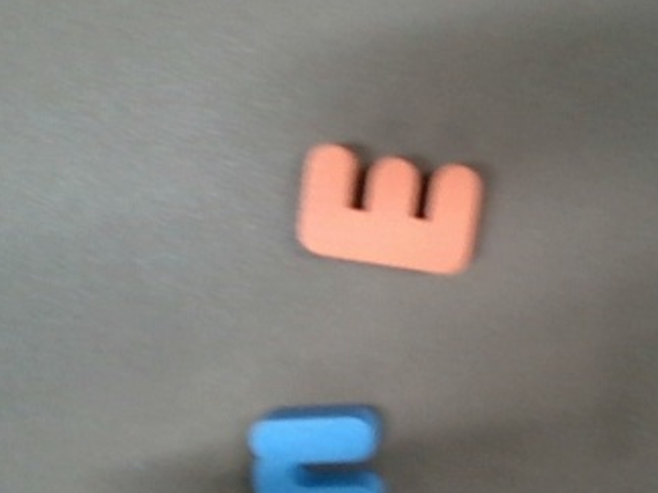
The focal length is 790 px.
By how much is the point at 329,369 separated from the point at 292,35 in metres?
0.065

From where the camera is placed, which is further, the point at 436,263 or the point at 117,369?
the point at 117,369

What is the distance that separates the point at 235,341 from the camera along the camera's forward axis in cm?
16.1

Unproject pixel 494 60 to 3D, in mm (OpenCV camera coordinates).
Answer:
(31, -34, 145)

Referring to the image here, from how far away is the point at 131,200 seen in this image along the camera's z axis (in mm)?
161

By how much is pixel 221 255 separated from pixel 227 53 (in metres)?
0.039

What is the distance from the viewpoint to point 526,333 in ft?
0.495

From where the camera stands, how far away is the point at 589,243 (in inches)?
5.77

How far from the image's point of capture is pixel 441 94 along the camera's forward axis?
0.148 meters

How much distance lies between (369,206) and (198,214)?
0.116 ft

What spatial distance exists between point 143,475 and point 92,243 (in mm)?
50

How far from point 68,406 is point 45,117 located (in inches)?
2.32

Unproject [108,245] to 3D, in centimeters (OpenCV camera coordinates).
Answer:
(-4.3, 0.0, 16.3)

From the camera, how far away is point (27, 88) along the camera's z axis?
16.1 cm

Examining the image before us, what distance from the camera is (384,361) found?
0.514 ft

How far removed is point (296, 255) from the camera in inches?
6.17

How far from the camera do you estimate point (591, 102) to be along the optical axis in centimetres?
14.3

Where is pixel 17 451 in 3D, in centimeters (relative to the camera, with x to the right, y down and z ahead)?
(-6.5, 4.3, 17.3)

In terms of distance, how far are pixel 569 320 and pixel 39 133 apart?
0.359 ft
